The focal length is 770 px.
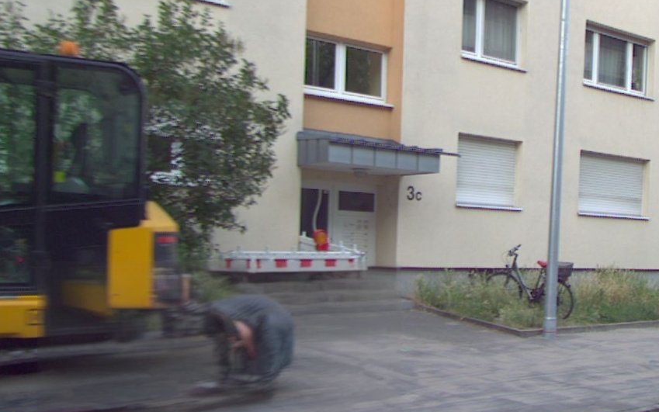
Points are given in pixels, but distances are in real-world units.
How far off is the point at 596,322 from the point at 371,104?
17.9 feet

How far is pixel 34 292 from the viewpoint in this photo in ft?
18.5

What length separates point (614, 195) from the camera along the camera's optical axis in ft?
56.7

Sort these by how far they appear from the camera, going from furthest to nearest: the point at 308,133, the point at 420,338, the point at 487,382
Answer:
the point at 308,133 > the point at 420,338 > the point at 487,382

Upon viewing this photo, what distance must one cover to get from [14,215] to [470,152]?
1084 centimetres

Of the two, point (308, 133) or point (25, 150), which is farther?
point (308, 133)

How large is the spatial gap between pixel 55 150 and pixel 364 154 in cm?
644

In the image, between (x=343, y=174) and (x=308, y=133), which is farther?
(x=343, y=174)

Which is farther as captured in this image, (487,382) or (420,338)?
(420,338)

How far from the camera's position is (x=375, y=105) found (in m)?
14.2

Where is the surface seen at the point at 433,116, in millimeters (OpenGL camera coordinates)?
(1972, 1609, -14453)

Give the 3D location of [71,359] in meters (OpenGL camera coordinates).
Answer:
(-1.99, -1.16, -6.20)

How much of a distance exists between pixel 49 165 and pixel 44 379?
145 cm

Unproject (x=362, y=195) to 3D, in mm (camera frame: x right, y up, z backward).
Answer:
(668, 188, -15166)

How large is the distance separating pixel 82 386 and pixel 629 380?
546cm

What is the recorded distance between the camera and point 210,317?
6030mm

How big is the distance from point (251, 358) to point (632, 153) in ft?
43.6

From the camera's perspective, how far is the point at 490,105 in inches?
596

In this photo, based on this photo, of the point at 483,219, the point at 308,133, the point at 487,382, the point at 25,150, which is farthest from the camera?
the point at 483,219

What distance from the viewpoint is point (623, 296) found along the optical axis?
46.6ft

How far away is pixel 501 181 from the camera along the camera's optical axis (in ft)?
51.0

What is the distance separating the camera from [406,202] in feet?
46.2

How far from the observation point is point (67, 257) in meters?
5.75
